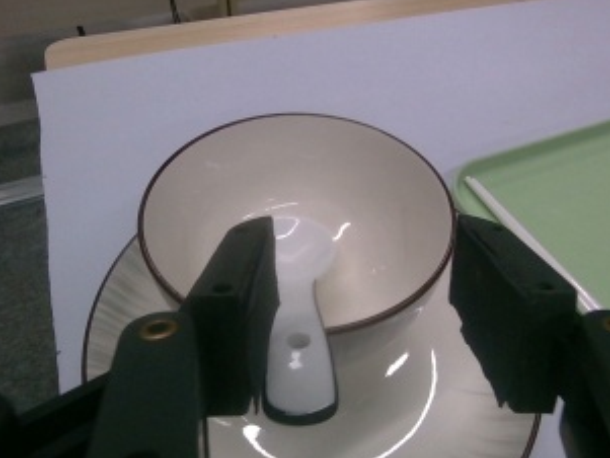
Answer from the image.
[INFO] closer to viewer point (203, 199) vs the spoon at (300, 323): The spoon at (300, 323)
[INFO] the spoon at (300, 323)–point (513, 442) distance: 10 centimetres
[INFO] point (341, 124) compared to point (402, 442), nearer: Point (402, 442)
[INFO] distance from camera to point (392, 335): 15 centimetres
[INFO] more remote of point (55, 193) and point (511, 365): Point (55, 193)
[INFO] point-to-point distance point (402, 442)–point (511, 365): 12 centimetres
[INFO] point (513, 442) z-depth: 15 centimetres
